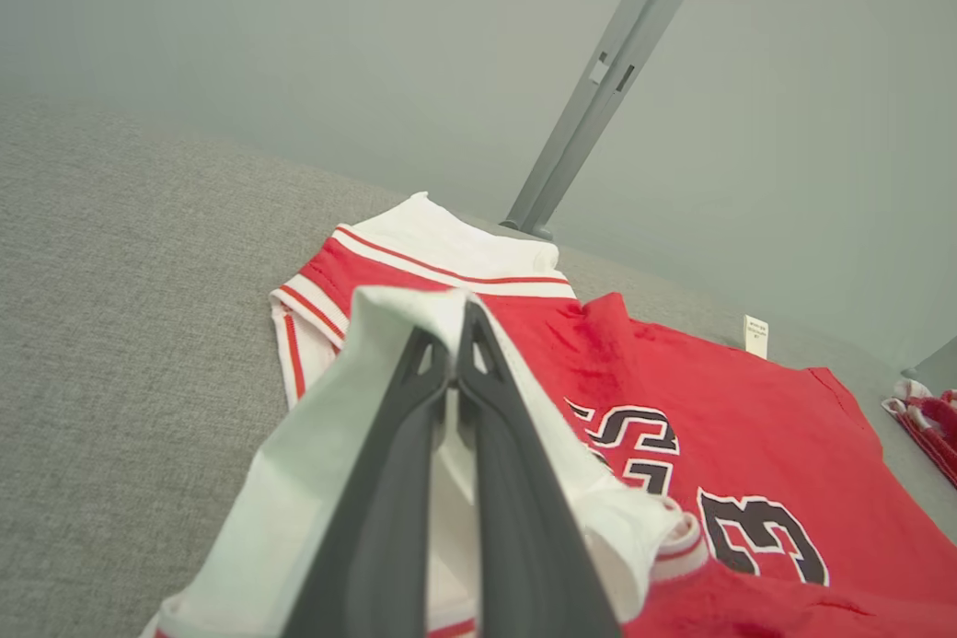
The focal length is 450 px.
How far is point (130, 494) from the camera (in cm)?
13.0
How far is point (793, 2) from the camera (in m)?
0.491
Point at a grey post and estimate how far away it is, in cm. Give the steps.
Location: (595, 96)
Edges: (576, 86), (617, 109)
Size in the image = sqrt((617 - 576)^2 + (109 - 86)^2) = 47 px
Physical size: about 6.2 cm
Depth = focal length * physical size / size in the image = 450 * 6.2 / 47 = 59.4 cm
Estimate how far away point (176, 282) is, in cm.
19.3
